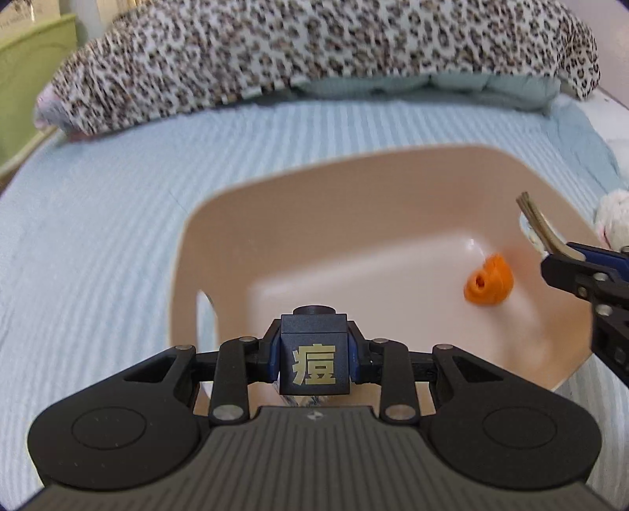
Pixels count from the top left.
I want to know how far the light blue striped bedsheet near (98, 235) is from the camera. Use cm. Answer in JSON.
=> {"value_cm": 34.2}
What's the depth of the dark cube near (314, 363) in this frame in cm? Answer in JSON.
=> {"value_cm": 11.4}
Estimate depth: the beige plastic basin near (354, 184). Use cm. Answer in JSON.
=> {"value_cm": 23.9}
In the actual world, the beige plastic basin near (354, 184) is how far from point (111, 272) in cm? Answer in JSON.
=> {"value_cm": 30.0}
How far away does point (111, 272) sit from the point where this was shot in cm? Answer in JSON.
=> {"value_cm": 29.8}
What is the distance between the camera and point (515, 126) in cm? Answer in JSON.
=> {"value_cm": 47.1}
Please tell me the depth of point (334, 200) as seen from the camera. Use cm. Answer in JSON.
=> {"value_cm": 24.6}
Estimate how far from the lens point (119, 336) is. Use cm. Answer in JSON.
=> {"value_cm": 24.8}
